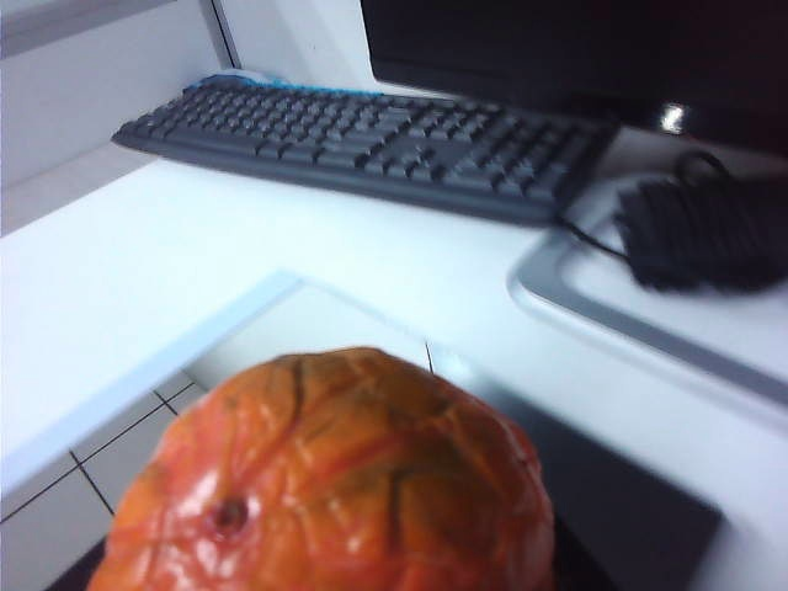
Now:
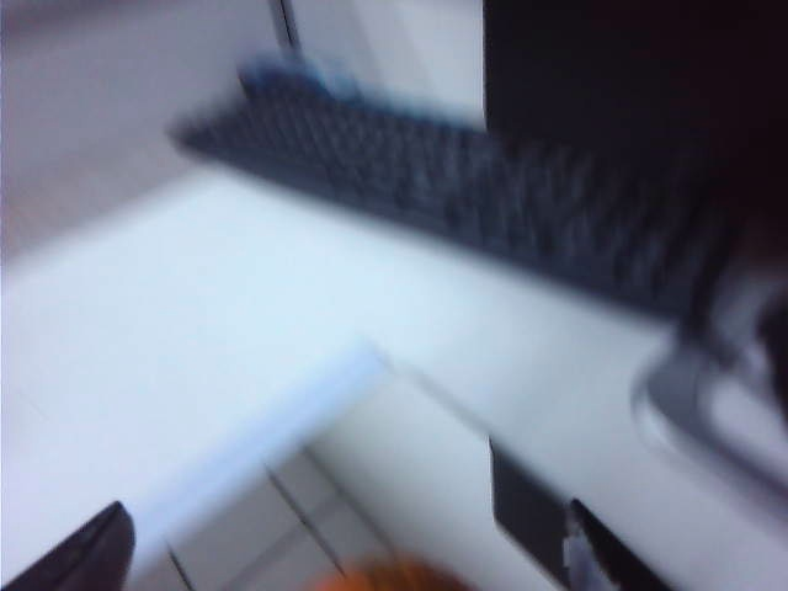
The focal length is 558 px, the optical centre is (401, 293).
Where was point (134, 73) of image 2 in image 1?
[80, 86]
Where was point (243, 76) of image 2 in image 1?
[185, 89]
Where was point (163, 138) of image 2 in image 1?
[110, 147]
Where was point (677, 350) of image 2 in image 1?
[545, 245]
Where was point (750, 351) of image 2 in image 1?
[604, 237]
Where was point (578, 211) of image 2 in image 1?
[466, 147]
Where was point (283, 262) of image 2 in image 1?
[214, 220]
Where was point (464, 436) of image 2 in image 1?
[365, 326]
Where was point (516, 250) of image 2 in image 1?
[413, 181]
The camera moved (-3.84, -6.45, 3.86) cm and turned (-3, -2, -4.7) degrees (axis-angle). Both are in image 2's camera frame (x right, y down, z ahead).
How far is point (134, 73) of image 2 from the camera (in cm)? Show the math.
Same point in image 1: (80, 86)
Lens distortion: small
With the camera's turn undone = (80, 86) rotated by (3, 2, 4.7) degrees = (118, 31)
Parallax in y = 31 - 73 = -42 px
Pixels from centre = 31 - 293 = -262 px
Depth = (focal length * move down - pixels from centre * move ahead) / parallax = (558 * (-6.45) - (-262) * 3.86) / (-42) = (-3599.1 - (-1011.32)) / (-42) = -2587.78 / (-42) = 61.6 cm
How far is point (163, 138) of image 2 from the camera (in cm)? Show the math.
Same point in image 1: (110, 147)
Lens distortion: small
With the camera's turn undone = (110, 147) rotated by (3, 2, 4.7) degrees = (144, 95)
Parallax in y = 95 - 138 = -43 px
Pixels from centre = 95 - 293 = -198 px
Depth = (focal length * move down - pixels from centre * move ahead) / parallax = (558 * (-6.45) - (-198) * 3.86) / (-43) = (-3599.1 - (-764.28)) / (-43) = -2834.82 / (-43) = 65.9 cm
